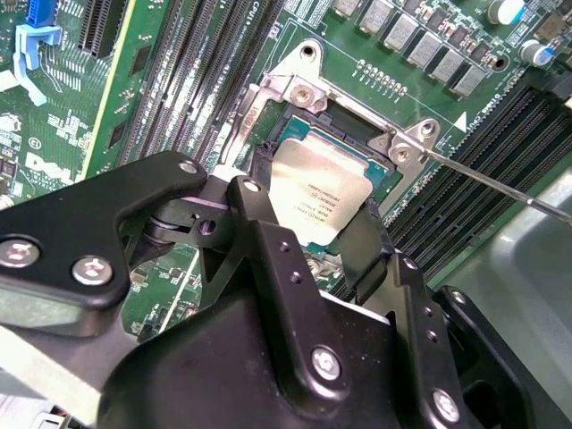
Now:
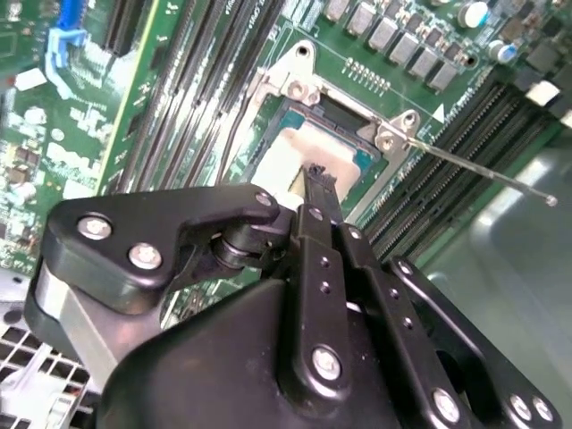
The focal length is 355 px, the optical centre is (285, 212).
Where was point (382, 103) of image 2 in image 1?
[398, 110]
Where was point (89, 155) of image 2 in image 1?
[71, 166]
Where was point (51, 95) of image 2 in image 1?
[25, 100]
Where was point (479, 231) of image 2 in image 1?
[501, 250]
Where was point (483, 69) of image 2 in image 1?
[514, 72]
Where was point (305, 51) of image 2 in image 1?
[310, 51]
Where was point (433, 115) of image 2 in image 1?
[454, 124]
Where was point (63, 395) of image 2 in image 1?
[50, 416]
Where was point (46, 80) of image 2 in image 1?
[18, 84]
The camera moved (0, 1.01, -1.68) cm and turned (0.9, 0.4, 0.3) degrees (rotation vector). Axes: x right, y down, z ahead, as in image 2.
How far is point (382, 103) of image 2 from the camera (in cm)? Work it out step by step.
Match in image 1: (398, 110)
Lens distortion: small
Corrected for the turn = (398, 110) rotated by (-0.9, -0.4, -0.3) degrees = (394, 116)
Parallax in y = 116 - 103 = 13 px
Pixels from centre = 116 - 212 = -96 px
Depth = (focal length · move down - pixels from centre · move ahead) / parallax = (355 · 1.01 - (-96) · (-1.68)) / 13 = (358.55 - 161.28) / 13 = 197.27 / 13 = 15.2 cm
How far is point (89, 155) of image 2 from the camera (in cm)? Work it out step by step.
Match in image 1: (71, 166)
Lens distortion: small
Corrected for the turn = (71, 166) rotated by (-0.9, -0.4, -0.3) degrees = (68, 173)
Parallax in x = 68 - 89 = -21 px
Pixels from centre = 68 - 285 = -217 px
Depth = (focal length · move right - pixels from centre · move ahead) / parallax = (355 · 0 - (-217) · (-1.68)) / (-21) = (0 - 364.56) / (-21) = -364.56 / (-21) = 17.4 cm
